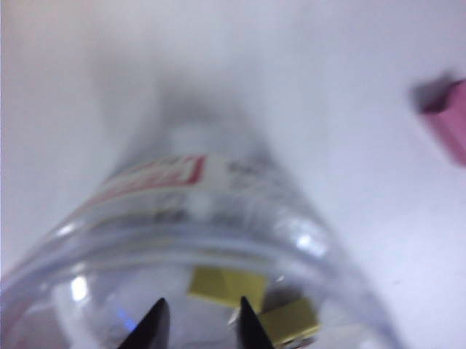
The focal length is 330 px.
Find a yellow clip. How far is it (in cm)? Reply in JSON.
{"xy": [219, 285], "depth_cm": 11.7}
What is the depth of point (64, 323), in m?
0.127
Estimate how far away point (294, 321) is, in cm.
12.4
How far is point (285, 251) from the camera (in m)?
0.123
